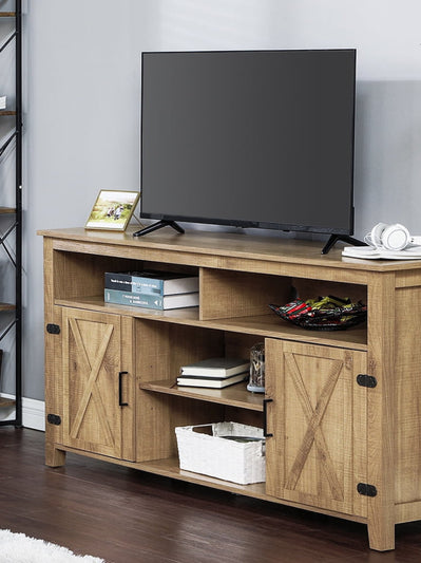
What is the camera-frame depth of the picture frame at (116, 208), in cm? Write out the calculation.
Edge pixels: (86, 229), (139, 192)
Physical size across the view ≈ 25.2 cm
Size in the image = √((139 - 86)² + (229 - 192)²) = 65 px
Focal length ≈ 1710 px
Distance from the camera = focal length × physical size / size in the image = 1710 × 25.2 / 65 = 663.0 cm
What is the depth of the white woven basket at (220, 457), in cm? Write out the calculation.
Edge pixels: (177, 453), (265, 453)
Physical size across the view ≈ 29.9 cm
Size in the image = 265 - 177 = 88 px
Distance from the camera = focal length × physical size / size in the image = 1710 × 29.9 / 88 = 581.0 cm
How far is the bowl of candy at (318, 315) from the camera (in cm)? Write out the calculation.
Edge pixels: (272, 311), (367, 311)
Physical size across the view ≈ 30.1 cm
Size in the image = 367 - 272 = 95 px
Distance from the camera = focal length × physical size / size in the image = 1710 × 30.1 / 95 = 541.8 cm
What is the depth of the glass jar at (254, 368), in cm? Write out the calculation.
Edge pixels: (256, 344), (255, 393)
Physical size across the view ≈ 16.6 cm
Size in the image = √((256 - 255)² + (393 - 344)²) = 49 px
Distance from the camera = focal length × physical size / size in the image = 1710 × 16.6 / 49 = 579.3 cm
